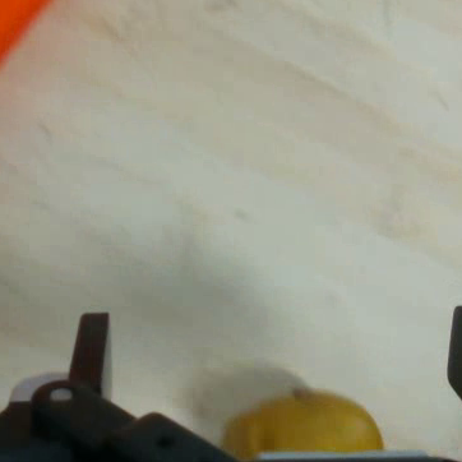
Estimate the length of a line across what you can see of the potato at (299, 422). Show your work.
True span ≈ 4.8 cm
Opposite edges: (225, 428), (371, 417)
Span in the image = √((371 - 225)² + (428 - 417)²) = 146 px
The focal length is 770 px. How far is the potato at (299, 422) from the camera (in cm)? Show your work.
Depth = focal length · true span / span in the image = 770 · 4.8 / 146 = 25.3 cm
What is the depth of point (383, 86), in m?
0.324
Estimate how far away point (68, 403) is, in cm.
13.4
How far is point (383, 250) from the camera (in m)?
0.312
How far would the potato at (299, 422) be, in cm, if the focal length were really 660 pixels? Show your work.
Depth = focal length · true span / span in the image = 660 · 4.8 / 146 = 21.7 cm
